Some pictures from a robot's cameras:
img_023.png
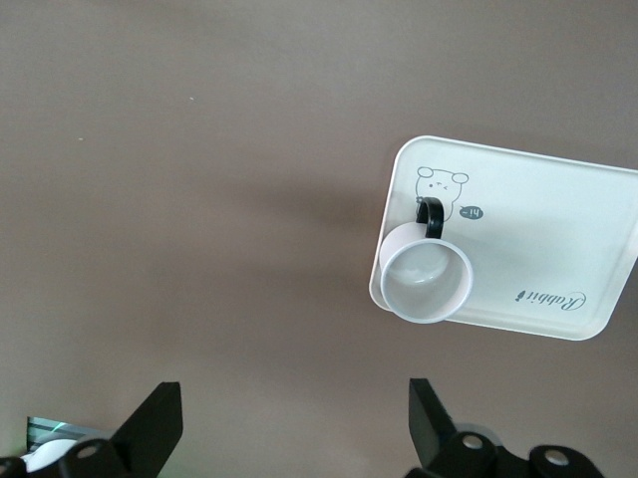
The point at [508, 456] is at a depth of 4.2 in.
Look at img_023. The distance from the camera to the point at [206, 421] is 22.8 in.
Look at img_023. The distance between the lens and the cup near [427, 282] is 19.0 in.
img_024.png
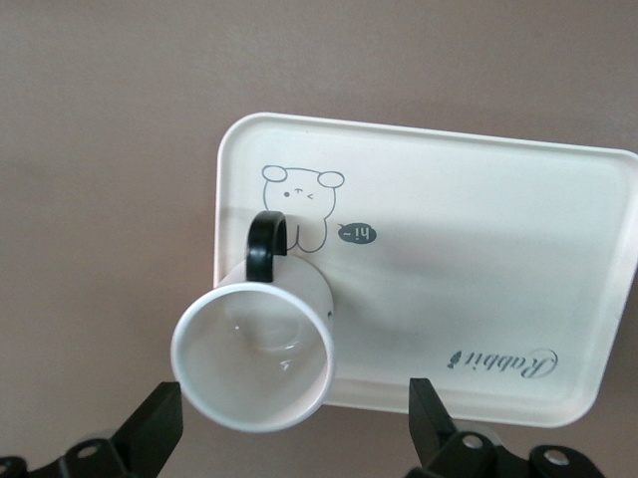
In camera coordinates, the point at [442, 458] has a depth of 3.9 in.
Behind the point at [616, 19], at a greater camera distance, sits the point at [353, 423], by 3.1 in.
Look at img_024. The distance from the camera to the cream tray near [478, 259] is 11.4 in.
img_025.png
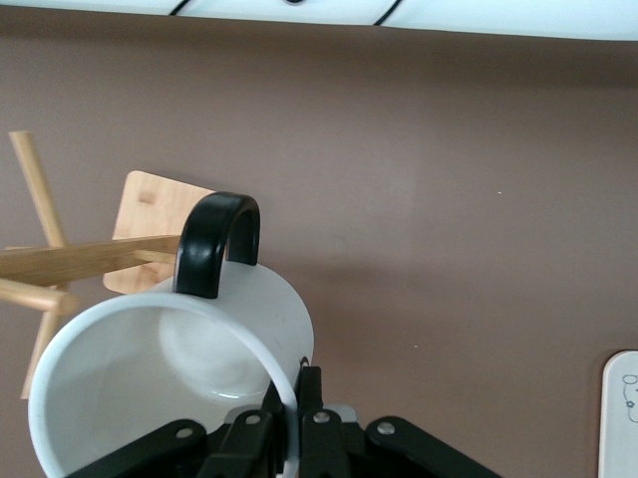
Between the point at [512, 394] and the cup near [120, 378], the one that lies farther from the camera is the point at [512, 394].
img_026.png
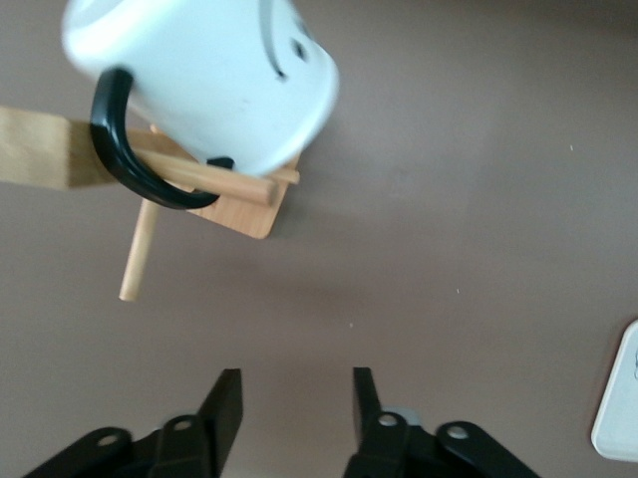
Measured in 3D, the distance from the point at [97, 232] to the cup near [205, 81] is 16.1 in.
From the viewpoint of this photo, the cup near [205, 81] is 5.6 in away.
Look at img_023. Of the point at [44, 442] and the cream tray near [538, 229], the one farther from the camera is the point at [44, 442].
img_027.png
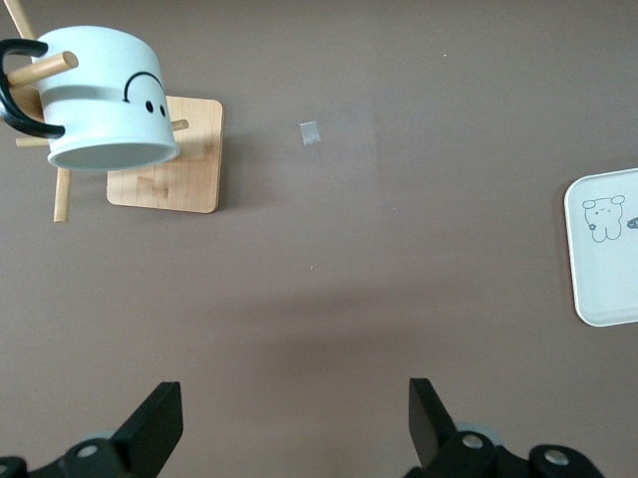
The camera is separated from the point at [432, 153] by 21.5 in.
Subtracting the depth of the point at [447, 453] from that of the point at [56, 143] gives 6.3 in.
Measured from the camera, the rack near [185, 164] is 21.7 in away.
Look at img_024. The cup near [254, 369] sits 11.0 in from the camera.
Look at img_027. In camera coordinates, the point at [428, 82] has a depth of 21.2 in.
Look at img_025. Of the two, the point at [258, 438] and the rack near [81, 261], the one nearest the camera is the point at [258, 438].
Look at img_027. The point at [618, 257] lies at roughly 21.7 in from the camera.
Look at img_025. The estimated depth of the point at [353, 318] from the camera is 19.8 in.
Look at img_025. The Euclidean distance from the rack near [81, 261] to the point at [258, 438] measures 9.8 in.
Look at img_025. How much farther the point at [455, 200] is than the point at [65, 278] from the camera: 8.4 in.
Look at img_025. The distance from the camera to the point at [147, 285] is 19.8 in.
